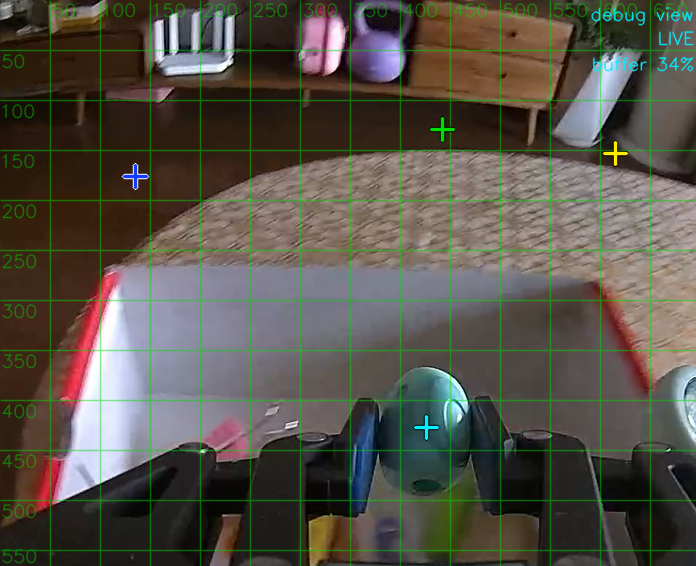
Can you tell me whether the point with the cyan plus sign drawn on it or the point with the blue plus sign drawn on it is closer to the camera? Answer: The point with the cyan plus sign drawn on it
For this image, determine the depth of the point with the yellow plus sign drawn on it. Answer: 5.9 feet
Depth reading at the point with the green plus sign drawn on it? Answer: 5.8 feet
